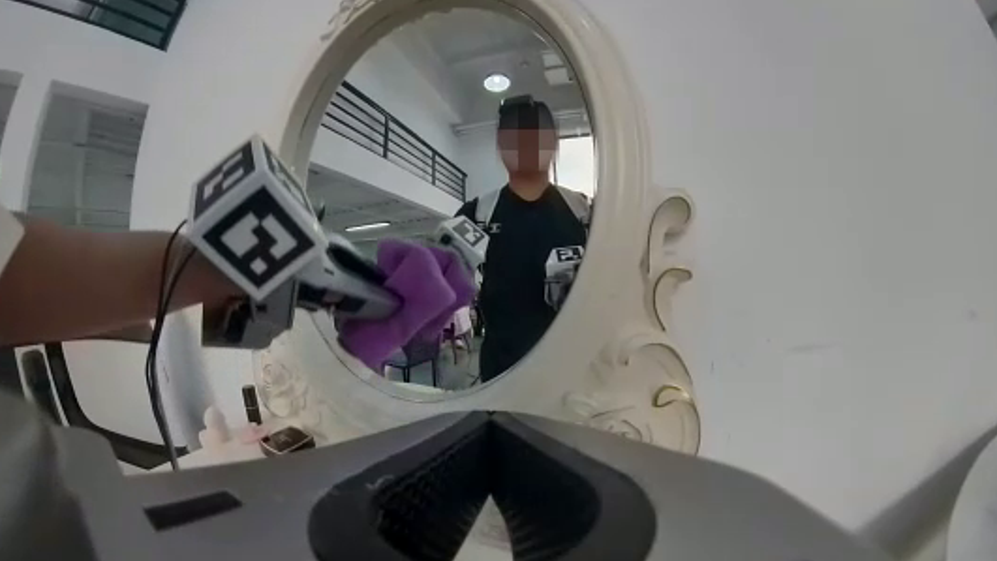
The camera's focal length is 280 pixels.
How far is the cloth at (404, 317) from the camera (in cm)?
29.4
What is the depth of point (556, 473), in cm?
6.4
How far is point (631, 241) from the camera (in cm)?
22.8
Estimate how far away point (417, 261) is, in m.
0.28
